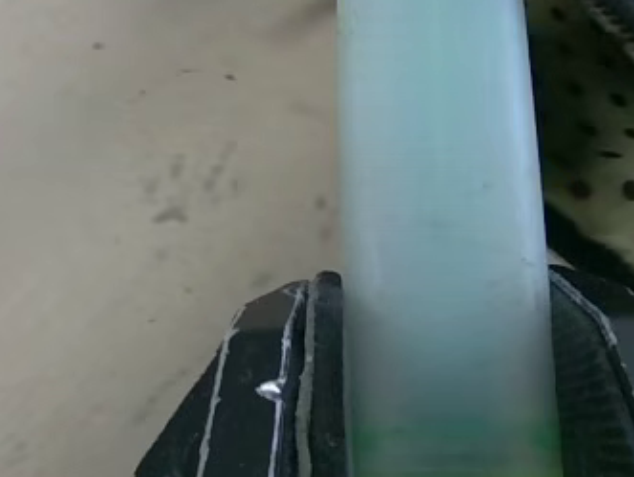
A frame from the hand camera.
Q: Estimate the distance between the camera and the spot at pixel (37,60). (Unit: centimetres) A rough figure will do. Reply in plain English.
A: It's 20 centimetres away.
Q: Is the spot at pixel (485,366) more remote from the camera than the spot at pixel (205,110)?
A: nope
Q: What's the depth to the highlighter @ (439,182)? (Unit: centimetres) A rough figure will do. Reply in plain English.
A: The camera is 9 centimetres from the highlighter @ (439,182).
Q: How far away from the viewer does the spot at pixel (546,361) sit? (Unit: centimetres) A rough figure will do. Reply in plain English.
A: The spot at pixel (546,361) sits about 8 centimetres away.
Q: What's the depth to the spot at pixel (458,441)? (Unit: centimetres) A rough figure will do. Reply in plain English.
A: 8 centimetres from the camera.
